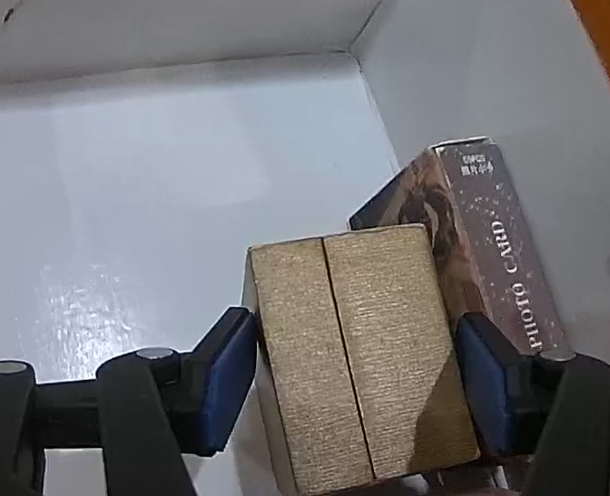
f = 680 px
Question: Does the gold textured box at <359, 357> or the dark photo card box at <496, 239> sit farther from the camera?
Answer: Farther: the dark photo card box

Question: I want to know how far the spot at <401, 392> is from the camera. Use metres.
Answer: Roughly 0.138 metres.

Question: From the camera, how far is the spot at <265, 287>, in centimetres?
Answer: That's 14.2 centimetres.

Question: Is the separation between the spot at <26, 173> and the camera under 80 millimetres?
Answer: no

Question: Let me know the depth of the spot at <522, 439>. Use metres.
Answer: 0.102 metres or so.

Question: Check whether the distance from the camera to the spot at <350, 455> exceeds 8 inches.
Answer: no

